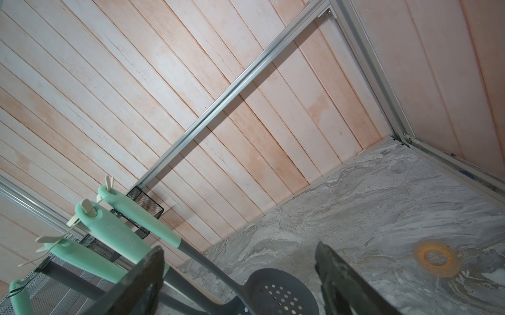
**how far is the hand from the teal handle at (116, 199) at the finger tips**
172 mm

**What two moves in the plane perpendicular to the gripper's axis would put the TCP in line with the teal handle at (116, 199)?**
141 mm to the left; 40 mm down

